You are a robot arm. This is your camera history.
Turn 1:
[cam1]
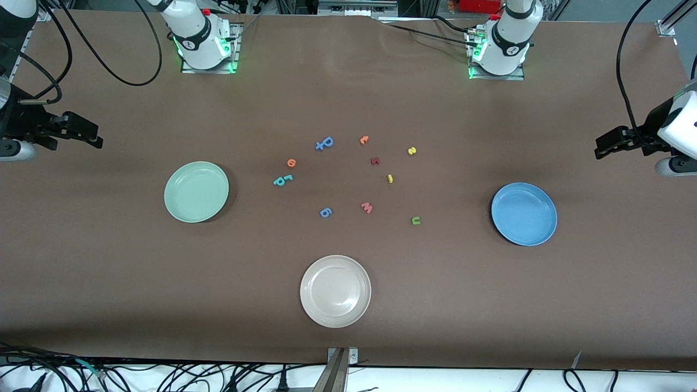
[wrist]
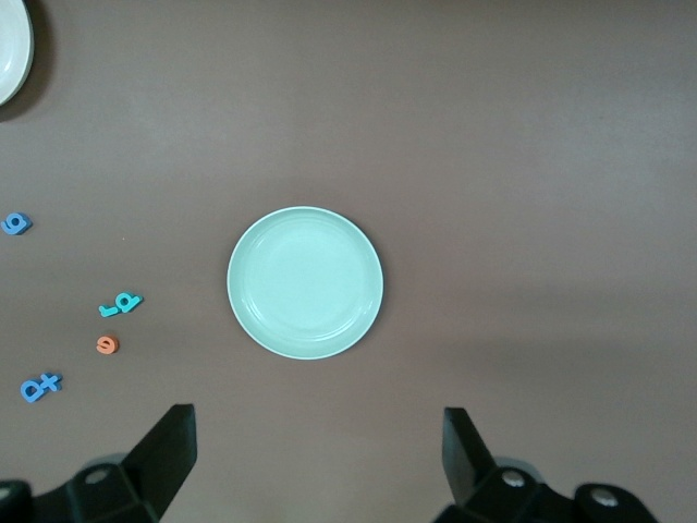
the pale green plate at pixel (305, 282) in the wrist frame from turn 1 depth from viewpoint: 22 inches
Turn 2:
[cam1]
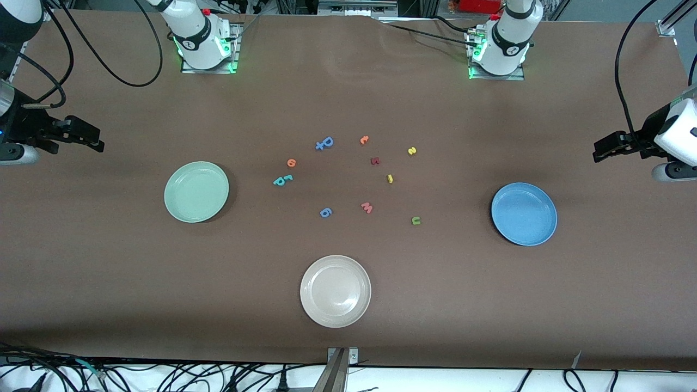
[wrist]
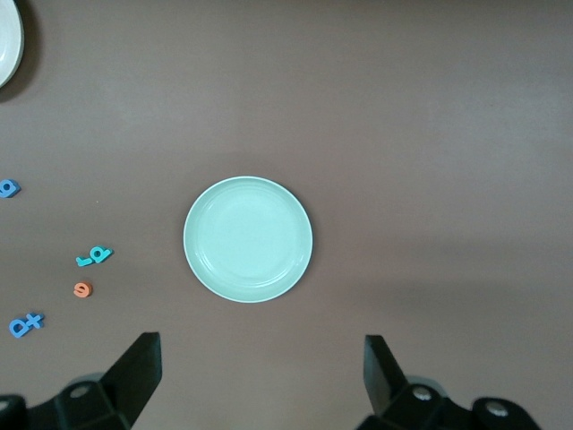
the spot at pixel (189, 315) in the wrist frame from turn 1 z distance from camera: 23 inches
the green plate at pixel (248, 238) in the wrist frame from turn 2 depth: 22 inches
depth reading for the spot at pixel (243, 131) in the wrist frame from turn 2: 21 inches
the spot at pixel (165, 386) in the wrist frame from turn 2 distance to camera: 24 inches
